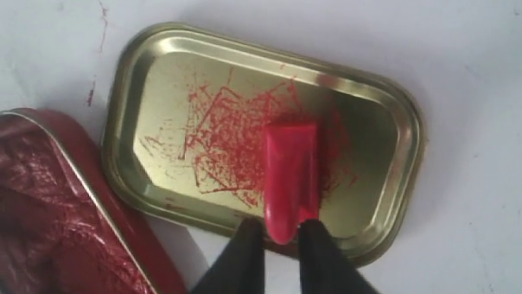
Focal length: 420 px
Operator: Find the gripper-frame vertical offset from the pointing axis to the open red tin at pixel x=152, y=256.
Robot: 4.2 cm down
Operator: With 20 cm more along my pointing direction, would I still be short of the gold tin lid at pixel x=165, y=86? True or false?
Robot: False
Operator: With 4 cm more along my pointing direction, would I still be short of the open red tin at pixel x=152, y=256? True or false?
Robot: True
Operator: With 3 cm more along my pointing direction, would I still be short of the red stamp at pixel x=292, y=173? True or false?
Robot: True
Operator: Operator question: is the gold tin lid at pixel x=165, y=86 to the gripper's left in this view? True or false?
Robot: True
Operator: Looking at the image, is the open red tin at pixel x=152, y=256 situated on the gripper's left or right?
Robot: left
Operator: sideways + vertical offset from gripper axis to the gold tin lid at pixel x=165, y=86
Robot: 5.1 cm to the left, 3.4 cm up
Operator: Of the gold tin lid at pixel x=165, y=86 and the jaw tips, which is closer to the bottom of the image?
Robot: The jaw tips
